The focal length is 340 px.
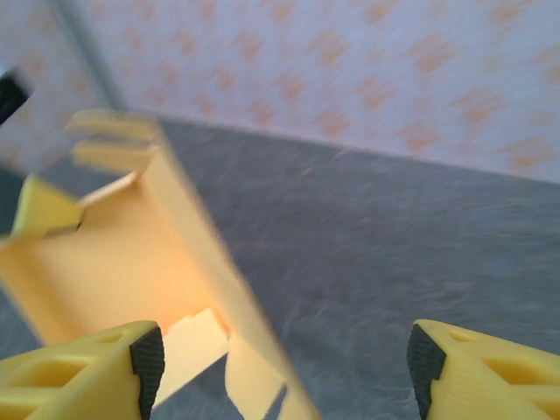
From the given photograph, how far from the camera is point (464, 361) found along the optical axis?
0.219 feet

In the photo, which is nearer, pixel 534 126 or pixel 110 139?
pixel 534 126

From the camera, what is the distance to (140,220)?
260 mm

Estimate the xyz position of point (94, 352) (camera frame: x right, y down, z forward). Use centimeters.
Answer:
(-4.0, 3.0, 7.1)

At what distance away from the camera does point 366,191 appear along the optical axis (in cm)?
50.3

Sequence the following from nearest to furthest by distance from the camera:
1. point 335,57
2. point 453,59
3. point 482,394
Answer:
point 482,394, point 453,59, point 335,57

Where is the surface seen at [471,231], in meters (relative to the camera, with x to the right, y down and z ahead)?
(0.235, 0.030, 0.425)

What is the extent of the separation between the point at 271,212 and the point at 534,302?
0.328m

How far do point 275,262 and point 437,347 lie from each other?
1.192 ft

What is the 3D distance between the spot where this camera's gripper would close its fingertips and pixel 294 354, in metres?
0.279

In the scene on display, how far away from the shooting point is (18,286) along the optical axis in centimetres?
22.2

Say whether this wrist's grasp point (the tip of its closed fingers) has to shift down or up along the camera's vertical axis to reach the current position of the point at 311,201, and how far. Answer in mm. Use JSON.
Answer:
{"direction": "up", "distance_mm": 43}

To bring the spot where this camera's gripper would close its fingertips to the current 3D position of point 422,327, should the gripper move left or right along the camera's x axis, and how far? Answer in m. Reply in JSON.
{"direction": "right", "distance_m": 0.034}

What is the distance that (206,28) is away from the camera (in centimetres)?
57.9

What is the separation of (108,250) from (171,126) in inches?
21.24

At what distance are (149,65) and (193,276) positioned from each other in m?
0.595

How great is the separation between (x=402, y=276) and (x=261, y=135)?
386 millimetres

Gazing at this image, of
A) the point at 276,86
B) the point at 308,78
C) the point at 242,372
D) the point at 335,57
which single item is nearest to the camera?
the point at 242,372

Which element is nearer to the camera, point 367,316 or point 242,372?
point 242,372

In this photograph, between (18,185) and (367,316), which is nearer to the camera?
(18,185)

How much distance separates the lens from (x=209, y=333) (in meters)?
0.274

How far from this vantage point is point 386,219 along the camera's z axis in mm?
460

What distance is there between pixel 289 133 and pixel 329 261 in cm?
30.2

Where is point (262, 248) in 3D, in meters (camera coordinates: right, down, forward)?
(-0.027, 0.054, 0.455)

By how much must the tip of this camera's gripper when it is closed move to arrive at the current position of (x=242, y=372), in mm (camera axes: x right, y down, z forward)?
(-28, 77, 139)

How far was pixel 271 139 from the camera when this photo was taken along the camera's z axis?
2.103 ft

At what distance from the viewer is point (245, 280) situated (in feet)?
1.384
